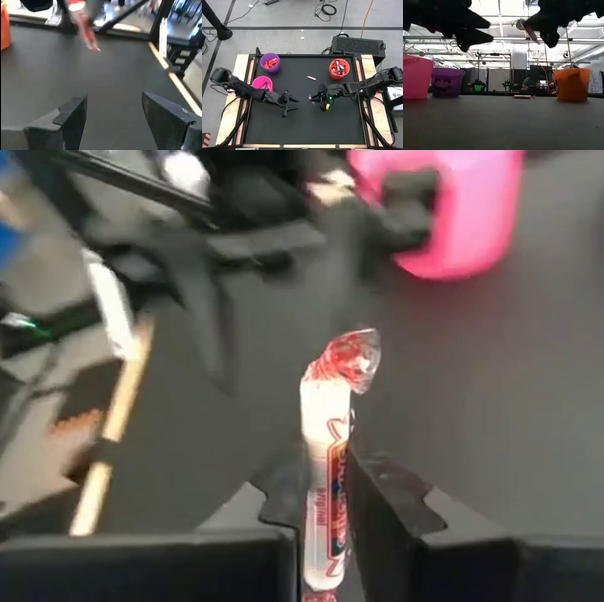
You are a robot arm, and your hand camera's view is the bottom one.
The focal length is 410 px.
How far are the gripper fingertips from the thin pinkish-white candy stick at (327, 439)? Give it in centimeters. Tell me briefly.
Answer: roughly 1.1 centimeters
